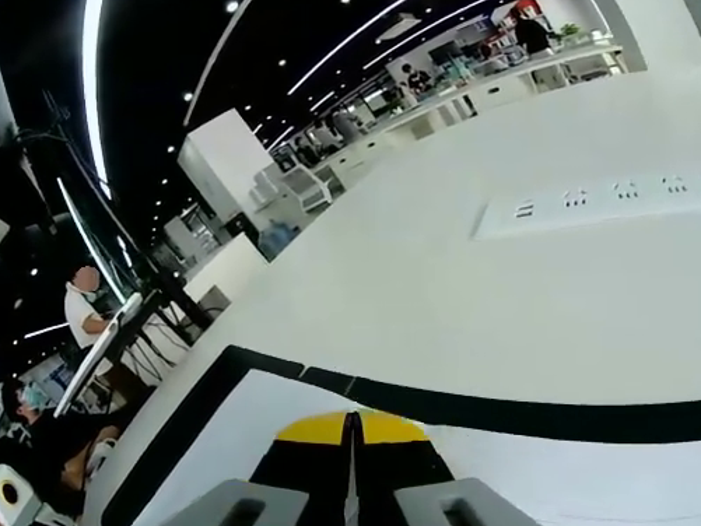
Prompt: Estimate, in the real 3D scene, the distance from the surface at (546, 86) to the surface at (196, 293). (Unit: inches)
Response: Just about 169.9 inches.

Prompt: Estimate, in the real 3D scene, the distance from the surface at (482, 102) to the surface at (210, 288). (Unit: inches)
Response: Just about 88.6 inches.

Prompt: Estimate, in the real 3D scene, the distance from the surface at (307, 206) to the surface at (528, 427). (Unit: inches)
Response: Just about 130.2 inches.

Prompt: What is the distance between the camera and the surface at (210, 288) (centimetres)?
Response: 183.0 centimetres from the camera.

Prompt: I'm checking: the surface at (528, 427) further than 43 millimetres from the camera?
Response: Yep

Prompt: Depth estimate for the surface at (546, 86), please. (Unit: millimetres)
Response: The camera is 2586 millimetres from the surface at (546, 86).

